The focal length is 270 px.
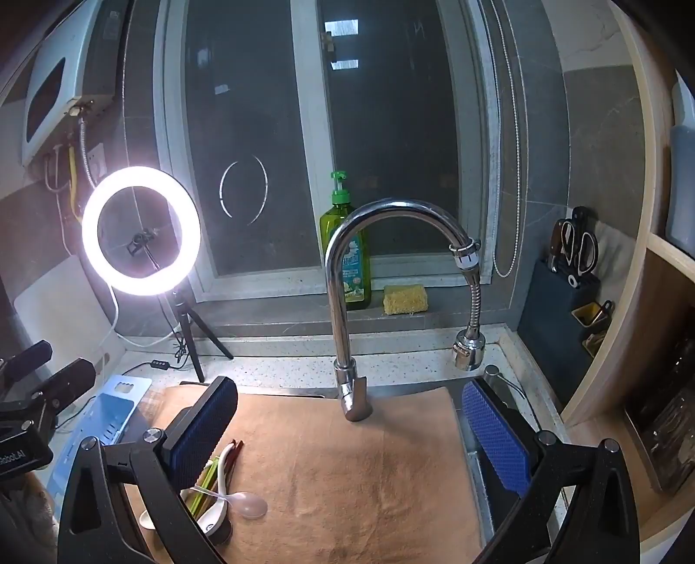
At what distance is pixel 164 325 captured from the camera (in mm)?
589

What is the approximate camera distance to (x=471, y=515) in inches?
8.80

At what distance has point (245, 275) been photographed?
2.163ft

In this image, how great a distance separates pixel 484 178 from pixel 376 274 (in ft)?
1.175

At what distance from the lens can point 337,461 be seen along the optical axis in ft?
1.058

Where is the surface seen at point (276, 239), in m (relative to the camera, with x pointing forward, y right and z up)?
(0.618, -0.176, 0.149)

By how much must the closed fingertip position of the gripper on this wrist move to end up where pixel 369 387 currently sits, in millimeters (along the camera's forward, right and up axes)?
(368, 38, -129)

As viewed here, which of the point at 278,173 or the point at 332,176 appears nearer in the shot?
the point at 332,176

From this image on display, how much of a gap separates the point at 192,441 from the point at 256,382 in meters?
0.501

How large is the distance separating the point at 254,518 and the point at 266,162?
2.149ft

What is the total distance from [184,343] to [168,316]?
81 millimetres

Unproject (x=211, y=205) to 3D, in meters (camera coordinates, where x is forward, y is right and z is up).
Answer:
(0.571, -0.340, 0.237)

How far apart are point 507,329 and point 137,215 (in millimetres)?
865

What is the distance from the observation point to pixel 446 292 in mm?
604

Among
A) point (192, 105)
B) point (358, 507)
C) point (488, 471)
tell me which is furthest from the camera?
point (192, 105)

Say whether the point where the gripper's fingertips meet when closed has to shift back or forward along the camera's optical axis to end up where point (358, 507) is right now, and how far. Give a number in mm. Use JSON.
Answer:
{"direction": "forward", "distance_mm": 130}

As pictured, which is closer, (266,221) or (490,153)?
(490,153)

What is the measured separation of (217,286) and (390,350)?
1.569 feet

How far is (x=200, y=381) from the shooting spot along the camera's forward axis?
1.734ft

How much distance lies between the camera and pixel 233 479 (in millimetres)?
297

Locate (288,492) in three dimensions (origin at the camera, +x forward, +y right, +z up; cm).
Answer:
(28.3, -8.0, -25.2)

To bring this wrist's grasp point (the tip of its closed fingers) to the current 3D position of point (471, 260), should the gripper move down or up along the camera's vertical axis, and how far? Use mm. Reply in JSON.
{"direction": "up", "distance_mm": 84}

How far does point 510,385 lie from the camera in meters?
0.440

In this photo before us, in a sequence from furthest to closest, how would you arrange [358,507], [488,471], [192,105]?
[192,105]
[488,471]
[358,507]

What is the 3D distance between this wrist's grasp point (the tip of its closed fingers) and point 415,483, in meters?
0.262

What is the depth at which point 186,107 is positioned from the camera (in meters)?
0.435
